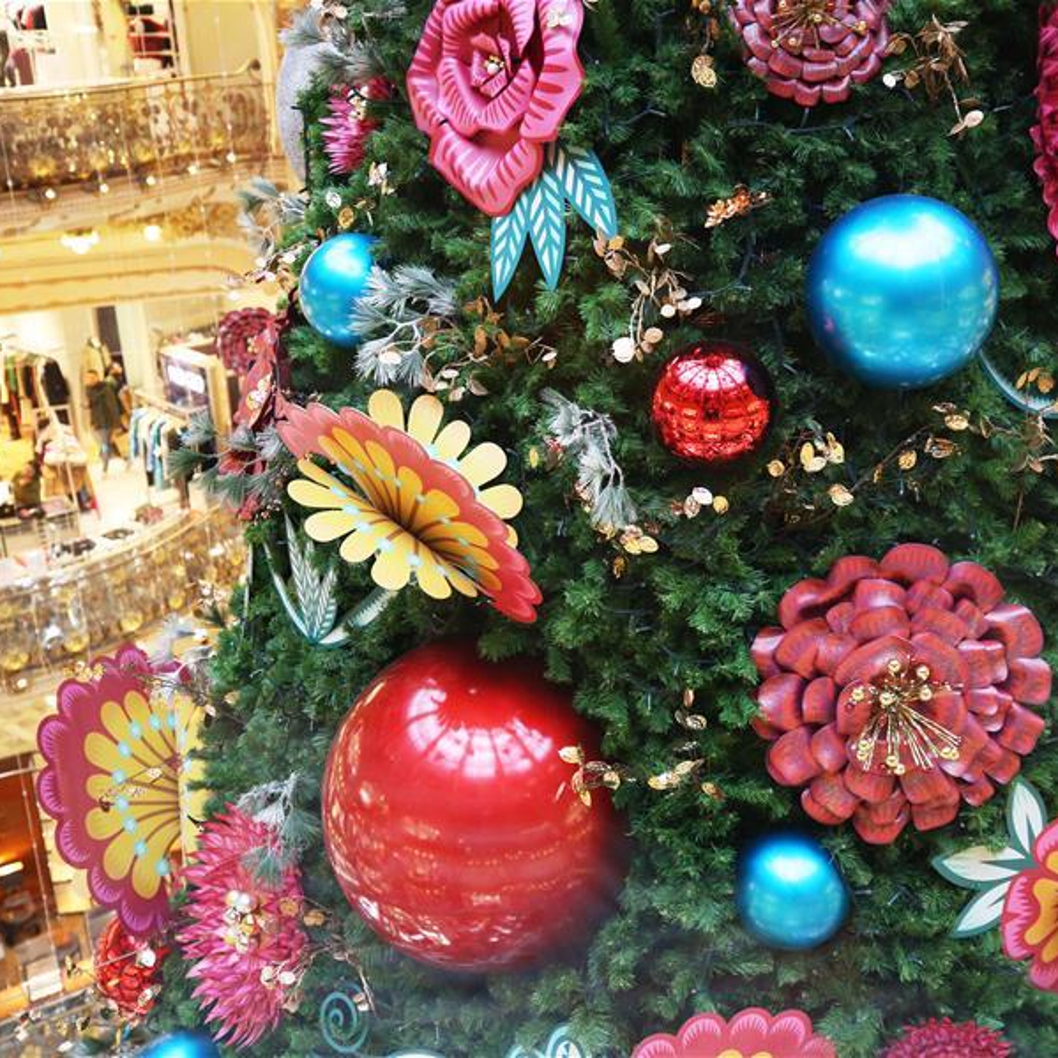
Can you tell me which is farther away, the spot at x=546, y=861 or the paper fan decoration at x=120, y=783?
The paper fan decoration at x=120, y=783
what depth is the large blue ornament ball at x=901, y=290 at
Round it.
3.4 metres
How far from the paper fan decoration at x=120, y=783 is the large blue ornament ball at x=901, y=290? Round it.
2.7 metres
